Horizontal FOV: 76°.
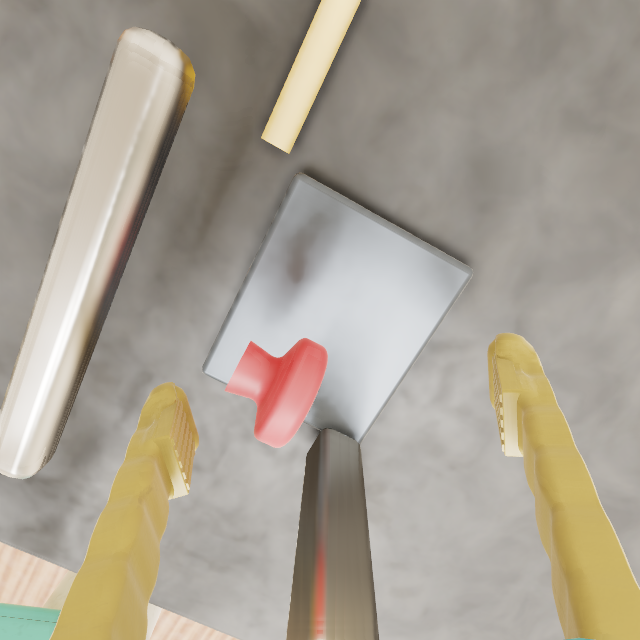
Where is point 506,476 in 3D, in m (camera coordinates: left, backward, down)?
(-0.124, -0.271, 0.104)

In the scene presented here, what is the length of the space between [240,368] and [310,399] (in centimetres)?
2.9

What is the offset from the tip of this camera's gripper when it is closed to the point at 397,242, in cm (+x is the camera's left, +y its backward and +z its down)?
(-3.4, -4.1, -7.2)

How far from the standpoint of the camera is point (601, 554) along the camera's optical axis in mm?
74

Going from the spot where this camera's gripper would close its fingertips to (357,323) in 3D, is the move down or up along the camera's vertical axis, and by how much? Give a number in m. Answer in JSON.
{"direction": "up", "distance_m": 0.029}

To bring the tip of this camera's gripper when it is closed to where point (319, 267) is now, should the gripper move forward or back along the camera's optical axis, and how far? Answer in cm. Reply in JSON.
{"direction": "forward", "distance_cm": 4.6}

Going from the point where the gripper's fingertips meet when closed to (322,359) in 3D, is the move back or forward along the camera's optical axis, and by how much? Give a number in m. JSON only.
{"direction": "back", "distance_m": 0.023}

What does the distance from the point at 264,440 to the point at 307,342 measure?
0.130ft

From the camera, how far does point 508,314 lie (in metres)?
0.237

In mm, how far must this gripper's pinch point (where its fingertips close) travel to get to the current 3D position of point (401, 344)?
72

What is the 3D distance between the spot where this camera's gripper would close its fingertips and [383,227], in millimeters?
92

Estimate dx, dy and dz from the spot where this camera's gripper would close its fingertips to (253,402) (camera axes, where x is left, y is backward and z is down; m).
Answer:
(0.049, -0.087, 0.022)

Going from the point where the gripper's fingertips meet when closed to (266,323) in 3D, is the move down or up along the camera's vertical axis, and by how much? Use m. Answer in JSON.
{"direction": "up", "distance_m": 0.029}

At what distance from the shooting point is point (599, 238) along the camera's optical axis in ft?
0.728

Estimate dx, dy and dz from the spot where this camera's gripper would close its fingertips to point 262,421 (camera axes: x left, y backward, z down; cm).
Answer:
(2.7, 2.8, 0.6)

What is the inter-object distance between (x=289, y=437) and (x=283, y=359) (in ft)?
0.096

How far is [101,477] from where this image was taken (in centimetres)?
28.4

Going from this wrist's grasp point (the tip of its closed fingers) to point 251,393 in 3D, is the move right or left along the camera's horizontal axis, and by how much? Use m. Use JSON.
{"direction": "left", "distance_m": 0.033}

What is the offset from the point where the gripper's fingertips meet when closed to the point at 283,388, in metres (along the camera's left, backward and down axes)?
(0.019, 0.033, -0.007)

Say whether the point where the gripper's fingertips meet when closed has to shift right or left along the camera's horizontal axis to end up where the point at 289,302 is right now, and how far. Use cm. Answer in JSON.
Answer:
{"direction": "left", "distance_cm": 2.4}
